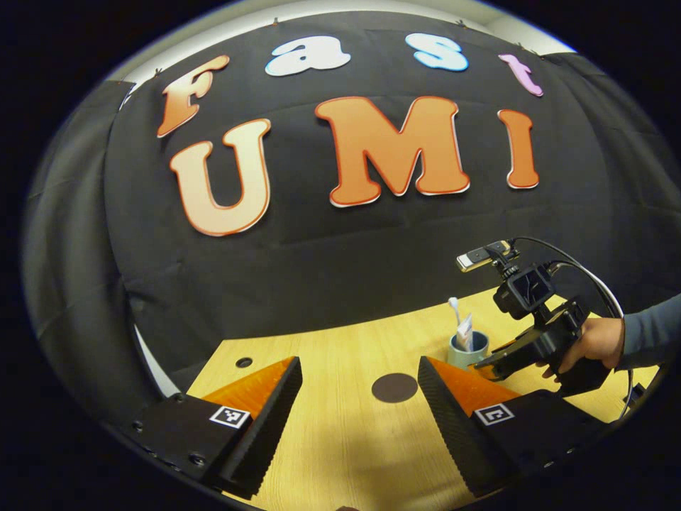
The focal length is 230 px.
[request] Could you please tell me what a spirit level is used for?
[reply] A spirit level is used to check whether a surface is perfectly horizontal or vertical.
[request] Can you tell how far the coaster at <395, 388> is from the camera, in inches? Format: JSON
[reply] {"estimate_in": 15.8}
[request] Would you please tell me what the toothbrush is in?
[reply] The toothbrush is in a cup.
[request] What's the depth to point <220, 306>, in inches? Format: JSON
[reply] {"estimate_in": 25.1}
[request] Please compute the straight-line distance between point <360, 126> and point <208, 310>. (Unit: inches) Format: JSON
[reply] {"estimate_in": 30.2}
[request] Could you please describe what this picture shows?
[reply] A gripper with two orange-lined fingers faces a table with a cup holding a toothbrush, while a person's hand holds another gripper device nearby, in front of a black curtain with letters spelling "Fast UMI".
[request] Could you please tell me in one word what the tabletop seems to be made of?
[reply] Wood
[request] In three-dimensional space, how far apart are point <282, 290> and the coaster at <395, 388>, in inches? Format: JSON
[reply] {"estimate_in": 16.8}
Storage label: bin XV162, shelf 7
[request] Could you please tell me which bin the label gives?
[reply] The label gives bin XV162.
